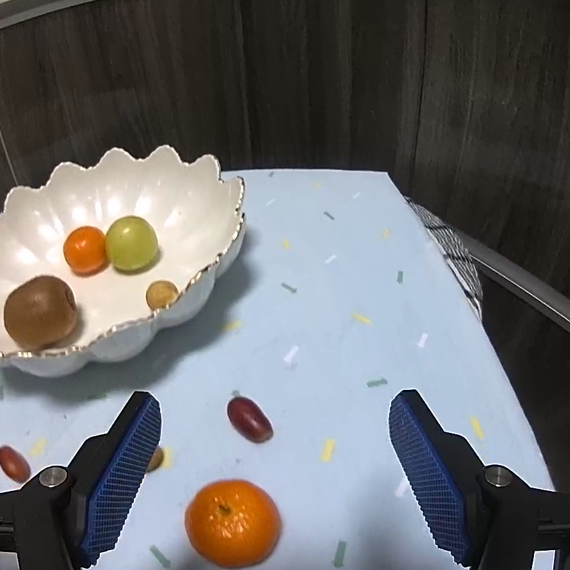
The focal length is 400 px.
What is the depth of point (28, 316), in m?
0.25
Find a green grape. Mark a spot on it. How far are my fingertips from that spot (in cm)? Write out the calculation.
Where the fingertips would meet: at (277, 399), depth: about 12.9 cm
Green grape: at (130, 240), depth: about 32.0 cm
Ahead = object depth - fingertip depth = 32.0 - 12.9 = 19.1 cm
Right of the fingertips: about -12.2 cm
Down from the fingertips: about -7.8 cm
Distance = sqrt(ahead^2 + right^2 + down^2) = sqrt(19.1^2 + (-12.2)^2 + (-7.8)^2) = 24.0 cm
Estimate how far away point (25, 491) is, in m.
0.07
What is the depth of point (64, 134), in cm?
52.6
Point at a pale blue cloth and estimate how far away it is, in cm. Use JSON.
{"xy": [377, 310], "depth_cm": 29.8}
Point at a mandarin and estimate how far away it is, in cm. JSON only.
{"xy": [234, 525], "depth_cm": 15.7}
